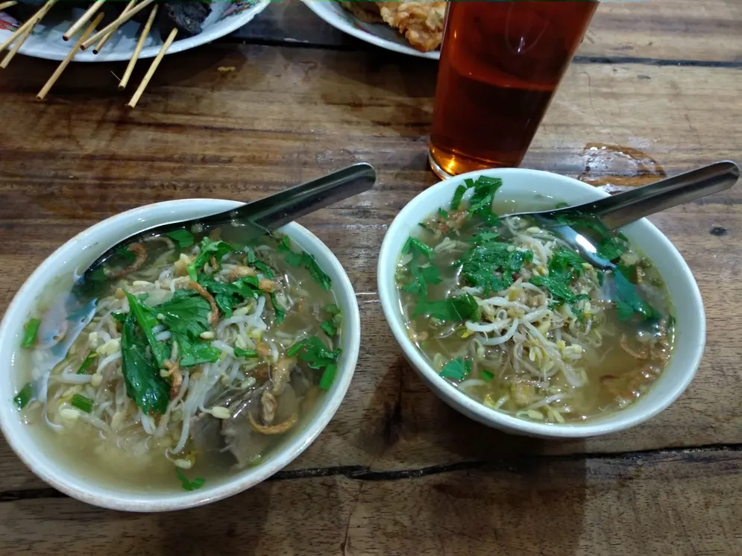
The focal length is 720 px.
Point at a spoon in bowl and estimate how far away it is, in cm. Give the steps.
Position in the image: (237, 222)
Endpoints: (37, 335), (362, 162)
Span in pixels = √((362 - 37)² + (335 - 162)²) = 368 px
Actual span ≈ 14.1 cm
Distance = focal length × actual span / span in pixels = 720 × 14.1 / 368 = 27.6 cm
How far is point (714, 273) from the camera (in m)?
0.339
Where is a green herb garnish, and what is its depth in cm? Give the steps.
Position in the image: (142, 370)
Endpoints: (126, 317), (156, 412)
Span in pixels = √((156 - 126)² + (412 - 317)²) = 100 px
Actual span ≈ 3.4 cm
Distance = focal length × actual span / span in pixels = 720 × 3.4 / 100 = 24.5 cm
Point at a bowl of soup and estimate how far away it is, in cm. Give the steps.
Position in the image: (537, 307)
Endpoints: (382, 244), (693, 374)
Span in pixels = √((693 - 382)² + (374 - 244)²) = 337 px
Actual span ≈ 13.1 cm
Distance = focal length × actual span / span in pixels = 720 × 13.1 / 337 = 28.0 cm
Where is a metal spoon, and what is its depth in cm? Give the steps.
Position in the image: (262, 209)
Endpoints: (83, 272), (374, 176)
Span in pixels = √((374 - 83)² + (272 - 176)²) = 306 px
Actual span ≈ 11.8 cm
Distance = focal length × actual span / span in pixels = 720 × 11.8 / 306 = 27.8 cm
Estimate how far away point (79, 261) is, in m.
0.271
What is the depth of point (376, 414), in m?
0.284
